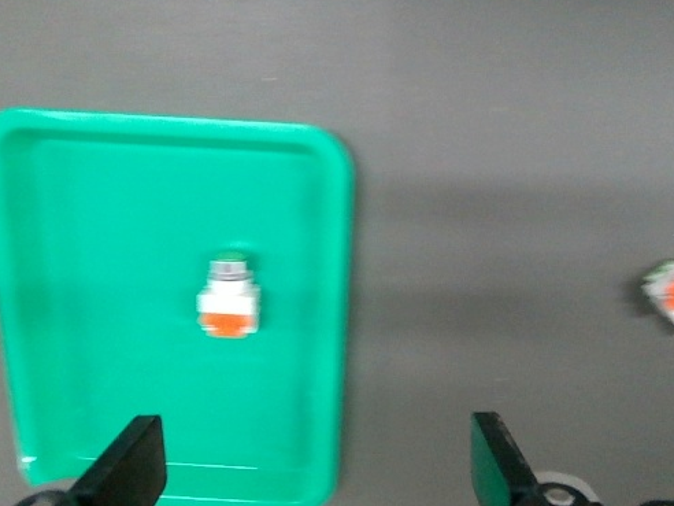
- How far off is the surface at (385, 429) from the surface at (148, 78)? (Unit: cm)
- 34.4 cm
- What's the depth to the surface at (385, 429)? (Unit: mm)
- 467 mm
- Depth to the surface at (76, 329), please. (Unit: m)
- 0.448 m
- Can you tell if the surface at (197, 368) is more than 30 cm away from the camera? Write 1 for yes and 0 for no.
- 1
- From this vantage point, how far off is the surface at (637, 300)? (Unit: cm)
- 42.2 cm
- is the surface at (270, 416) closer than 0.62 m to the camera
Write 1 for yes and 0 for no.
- 1
